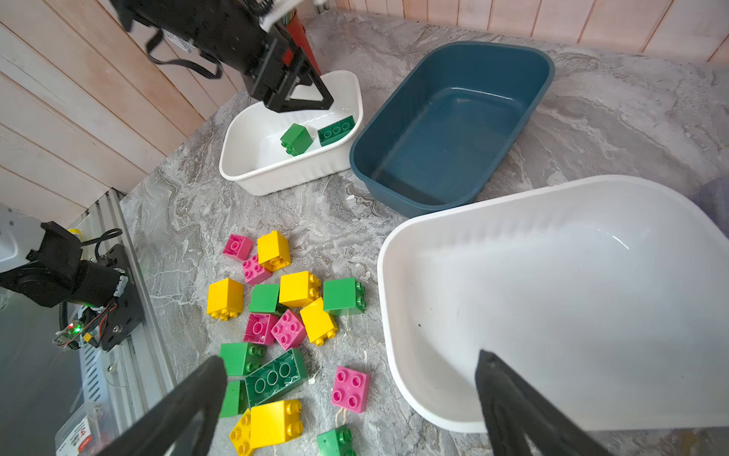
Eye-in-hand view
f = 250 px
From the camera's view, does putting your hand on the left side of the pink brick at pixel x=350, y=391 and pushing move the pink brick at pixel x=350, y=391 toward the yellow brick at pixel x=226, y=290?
no
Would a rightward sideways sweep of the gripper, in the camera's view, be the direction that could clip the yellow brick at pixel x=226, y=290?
no
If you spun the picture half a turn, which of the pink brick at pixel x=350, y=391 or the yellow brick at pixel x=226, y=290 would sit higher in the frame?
the pink brick
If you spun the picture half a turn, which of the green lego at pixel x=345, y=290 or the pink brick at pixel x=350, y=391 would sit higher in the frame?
the pink brick
